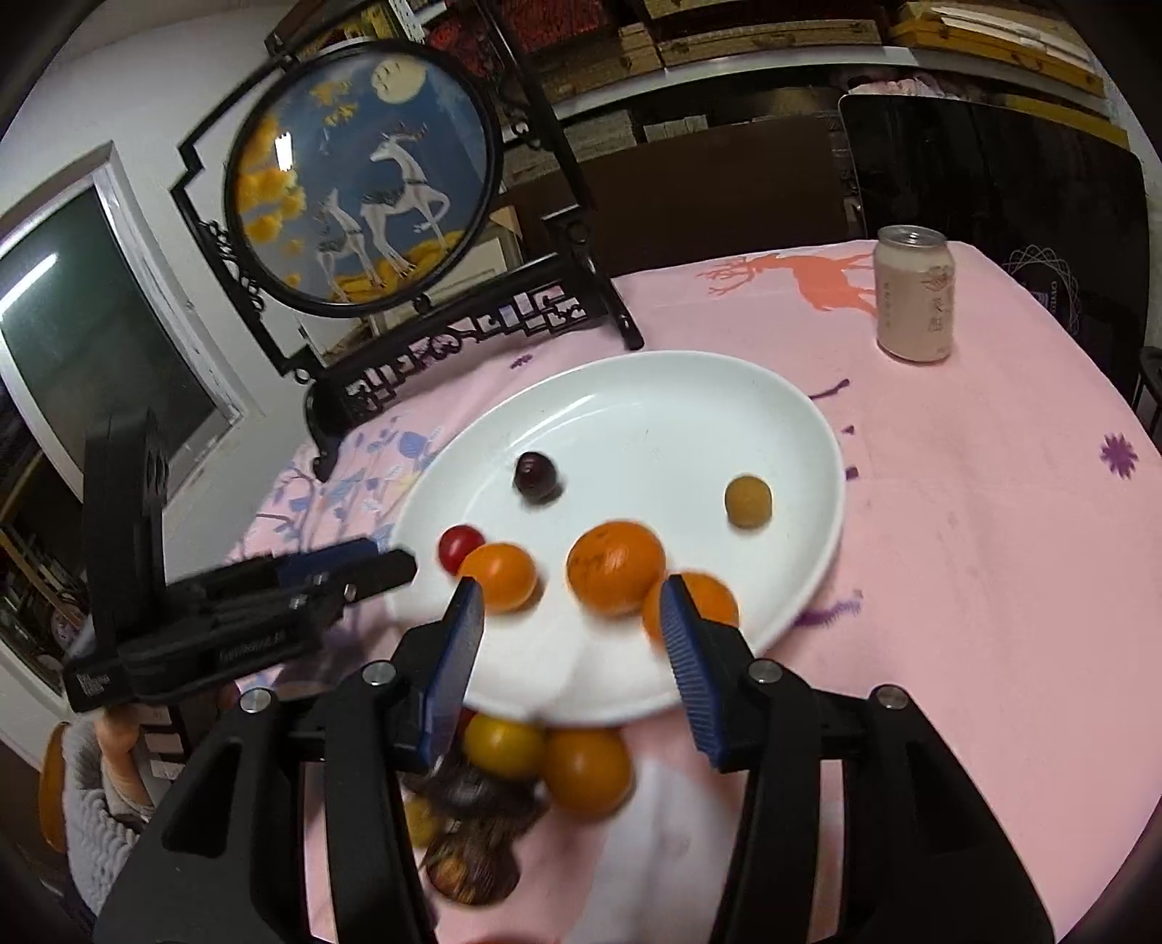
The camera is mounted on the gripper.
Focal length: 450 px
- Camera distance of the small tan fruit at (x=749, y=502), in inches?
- Estimated at 7.9 in.
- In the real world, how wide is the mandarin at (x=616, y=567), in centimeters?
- Just about 4.4 cm.
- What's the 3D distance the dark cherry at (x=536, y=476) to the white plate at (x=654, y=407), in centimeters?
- Best guess: 9.7 cm.
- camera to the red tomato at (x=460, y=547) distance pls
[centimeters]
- I'd say 23.7 cm.
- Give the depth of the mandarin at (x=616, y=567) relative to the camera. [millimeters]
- 183 mm, roughly.
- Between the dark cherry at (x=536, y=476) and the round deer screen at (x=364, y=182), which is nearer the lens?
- the dark cherry
